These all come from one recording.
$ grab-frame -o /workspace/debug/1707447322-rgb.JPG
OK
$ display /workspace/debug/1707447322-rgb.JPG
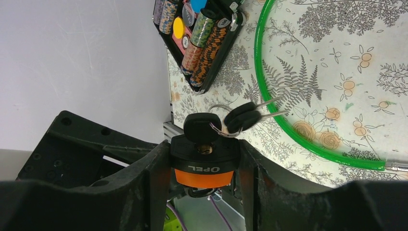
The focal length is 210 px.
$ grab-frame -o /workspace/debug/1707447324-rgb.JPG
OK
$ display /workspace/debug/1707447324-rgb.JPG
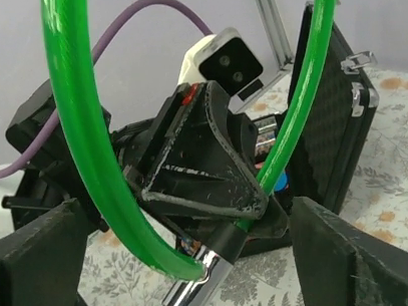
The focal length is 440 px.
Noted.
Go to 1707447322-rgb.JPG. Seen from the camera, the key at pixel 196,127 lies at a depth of 12 cm.
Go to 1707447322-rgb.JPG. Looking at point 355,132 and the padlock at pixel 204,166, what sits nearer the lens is the padlock at pixel 204,166.
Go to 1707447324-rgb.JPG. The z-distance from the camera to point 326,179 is 60 cm.
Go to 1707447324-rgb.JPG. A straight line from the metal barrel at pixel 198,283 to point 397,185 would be 51 cm long.
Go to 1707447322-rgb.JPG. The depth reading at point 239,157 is 13 cm.
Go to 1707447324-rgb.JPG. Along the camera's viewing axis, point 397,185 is 64 cm out.
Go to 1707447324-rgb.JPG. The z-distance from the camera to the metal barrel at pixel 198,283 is 22 cm.
